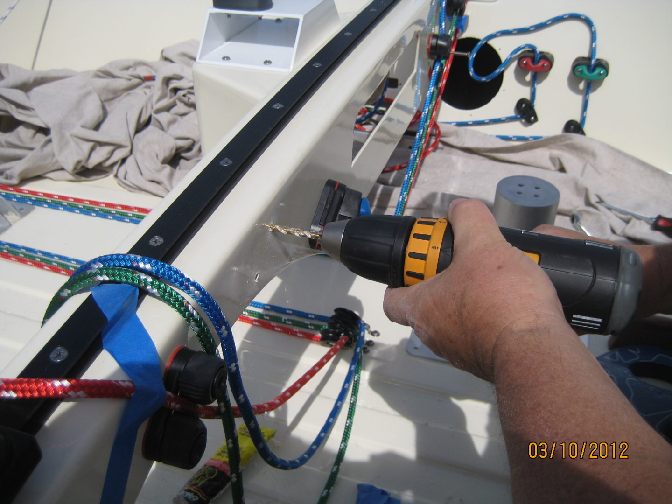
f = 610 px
(1) If you measured the black plastic fitting at pixel <334, 207> with a tape, what would you get along its longest side?
1. 19 mm
2. 11 mm
3. 61 mm
4. 34 mm
Solution: 3
(2) Let's figure out how wide the gray metal cylinder is.
1. 51 mm
2. 109 mm
3. 74 mm
Solution: 3
(3) Not the length, the width: how wide is the black plastic fitting at pixel <334, 207>?
1. 35 mm
2. 66 mm
Solution: 1
(4) depth of the black plastic fitting at pixel <334, 207>
1. 120 mm
2. 57 mm
3. 255 mm
4. 540 mm
Solution: 4
(5) depth of the gray metal cylinder
1. 686 mm
2. 350 mm
Solution: 1
